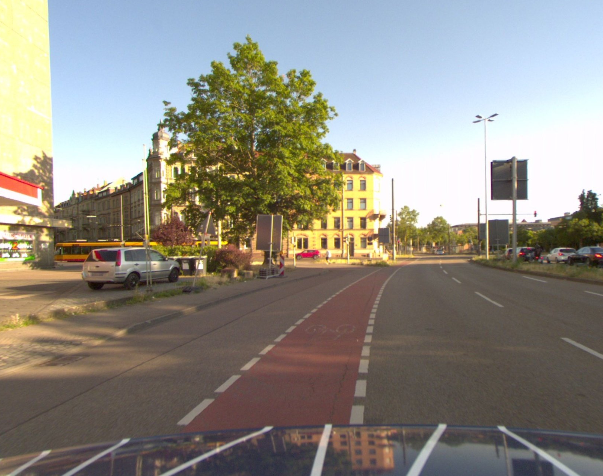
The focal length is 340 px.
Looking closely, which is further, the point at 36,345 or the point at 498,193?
the point at 498,193

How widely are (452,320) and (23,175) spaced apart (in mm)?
33545

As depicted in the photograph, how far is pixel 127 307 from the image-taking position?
9879 mm

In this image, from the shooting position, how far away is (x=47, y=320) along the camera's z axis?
25.9 feet

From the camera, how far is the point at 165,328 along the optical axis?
8.23 meters

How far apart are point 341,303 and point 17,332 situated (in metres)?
7.62

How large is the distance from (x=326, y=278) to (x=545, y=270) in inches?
457

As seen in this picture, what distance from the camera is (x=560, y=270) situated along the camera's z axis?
49.6 ft

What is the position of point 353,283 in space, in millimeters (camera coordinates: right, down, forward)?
(2634, 2251, 16271)

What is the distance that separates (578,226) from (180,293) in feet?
270

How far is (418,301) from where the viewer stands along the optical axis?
32.6ft

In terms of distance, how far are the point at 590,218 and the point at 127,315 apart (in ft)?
290

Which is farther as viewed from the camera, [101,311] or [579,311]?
[101,311]

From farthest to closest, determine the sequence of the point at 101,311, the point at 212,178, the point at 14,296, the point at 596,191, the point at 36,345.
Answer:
the point at 596,191 → the point at 212,178 → the point at 14,296 → the point at 101,311 → the point at 36,345

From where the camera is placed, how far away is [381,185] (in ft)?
202

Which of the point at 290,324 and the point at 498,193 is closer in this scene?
the point at 290,324

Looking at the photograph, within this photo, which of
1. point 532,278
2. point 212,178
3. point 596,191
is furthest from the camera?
point 596,191

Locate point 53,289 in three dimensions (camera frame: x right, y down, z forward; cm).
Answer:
(-994, 212, 1446)

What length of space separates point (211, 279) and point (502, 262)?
1833 cm

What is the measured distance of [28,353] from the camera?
6.12 metres

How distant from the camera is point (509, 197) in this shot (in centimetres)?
2200

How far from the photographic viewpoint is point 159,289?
13565mm

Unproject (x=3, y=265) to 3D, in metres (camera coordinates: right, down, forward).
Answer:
(-21.64, 2.08, 26.54)
